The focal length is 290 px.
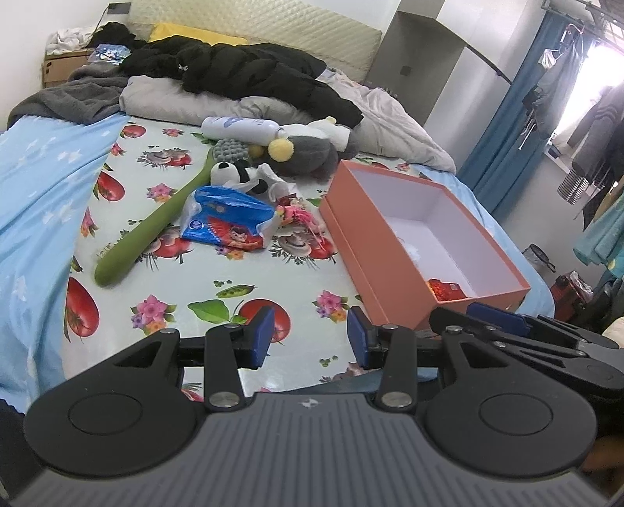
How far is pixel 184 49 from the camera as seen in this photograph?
27.49 inches

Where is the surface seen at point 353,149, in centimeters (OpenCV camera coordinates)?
(10.8, -24.8, 73.3)

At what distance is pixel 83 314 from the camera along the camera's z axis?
0.817ft

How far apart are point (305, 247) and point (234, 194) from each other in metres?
0.152

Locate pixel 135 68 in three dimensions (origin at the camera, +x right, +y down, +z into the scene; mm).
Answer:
(-627, -626, 755)

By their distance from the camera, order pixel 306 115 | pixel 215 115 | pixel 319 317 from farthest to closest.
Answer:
1. pixel 306 115
2. pixel 215 115
3. pixel 319 317

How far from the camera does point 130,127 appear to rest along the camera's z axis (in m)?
0.590

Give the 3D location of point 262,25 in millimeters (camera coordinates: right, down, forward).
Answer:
(-334, -1484, 1547)

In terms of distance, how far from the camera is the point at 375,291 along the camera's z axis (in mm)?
425

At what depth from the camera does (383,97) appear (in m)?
1.386

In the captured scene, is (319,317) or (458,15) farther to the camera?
(458,15)

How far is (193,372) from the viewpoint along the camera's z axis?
284 millimetres

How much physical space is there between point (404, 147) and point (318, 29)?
1353 mm

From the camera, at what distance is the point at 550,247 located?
184.3 centimetres

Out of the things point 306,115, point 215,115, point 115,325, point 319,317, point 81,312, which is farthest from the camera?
point 306,115

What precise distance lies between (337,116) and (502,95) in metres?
2.227

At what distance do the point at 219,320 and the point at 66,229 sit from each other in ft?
0.938

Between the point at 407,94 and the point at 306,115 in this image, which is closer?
the point at 306,115

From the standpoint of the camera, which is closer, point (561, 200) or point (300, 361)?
point (300, 361)

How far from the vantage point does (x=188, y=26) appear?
4.538 feet

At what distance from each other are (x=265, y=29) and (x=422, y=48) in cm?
130.5

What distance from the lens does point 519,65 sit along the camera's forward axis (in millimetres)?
1708

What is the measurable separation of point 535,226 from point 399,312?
96.14 inches
